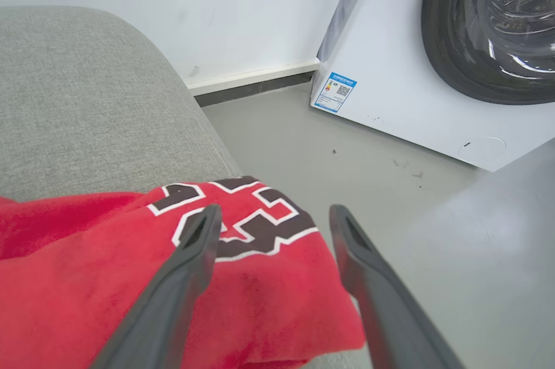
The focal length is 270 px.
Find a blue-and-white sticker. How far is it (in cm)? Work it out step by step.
Location: (336, 91)
Edges: (324, 110), (344, 76)
Size in the image = √((344 − 324)² + (110 − 76)²) = 39 px
Real size ≈ 12.3 cm
Depth = focal length × real size ÷ size in the image = 270 × 12.3 ÷ 39 = 85.2 cm
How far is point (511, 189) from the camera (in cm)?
99.5
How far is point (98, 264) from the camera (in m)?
0.113
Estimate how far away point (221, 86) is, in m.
0.673
